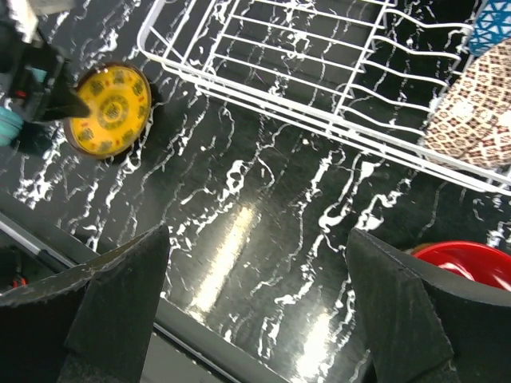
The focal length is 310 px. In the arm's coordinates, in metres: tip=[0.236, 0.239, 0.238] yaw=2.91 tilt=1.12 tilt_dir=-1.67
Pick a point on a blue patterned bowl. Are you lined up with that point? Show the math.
Blue patterned bowl: at (493, 20)
Going straight down, the gripper lands at: (312, 253)
Error right in the picture ~ 0.204 m
Error up in the picture ~ 0.232 m
Picture right, in the arm's axes = (cos(yaw), sin(yaw)) = (cos(2.91), sin(2.91)) = (-0.973, 0.230)
Picture up, in the arm's axes = (-sin(yaw), cos(yaw)) = (-0.230, -0.973)
Move = error right * picture right + error up * picture up = 0.204 * (-0.973, 0.230) + 0.232 * (-0.230, -0.973) = (-0.252, -0.179) m
Target = tip + move = (0.236, 0.239) + (-0.252, -0.179) = (-0.016, 0.060) m
Length of the move = sqrt((-0.252)**2 + (-0.179)**2) = 0.309 m
Lined up (within 0.02 m)? 0.309 >= 0.02, so no
